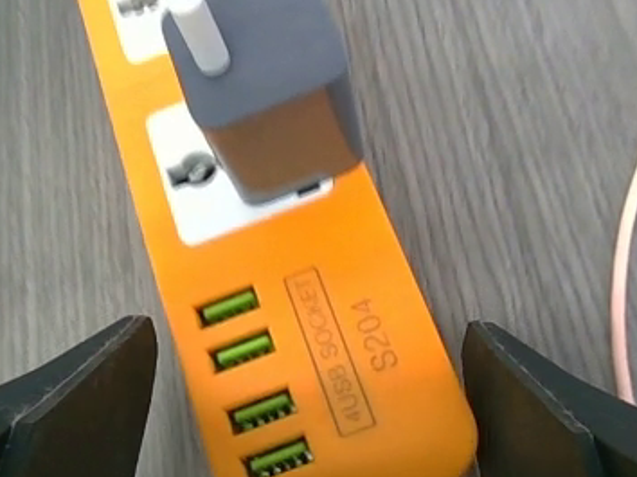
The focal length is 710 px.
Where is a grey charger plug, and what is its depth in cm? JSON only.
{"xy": [276, 116], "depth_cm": 11.7}
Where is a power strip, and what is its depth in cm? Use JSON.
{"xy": [333, 416], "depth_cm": 12.7}
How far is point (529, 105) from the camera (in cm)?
17.8
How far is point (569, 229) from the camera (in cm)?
16.5
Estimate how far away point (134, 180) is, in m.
0.152
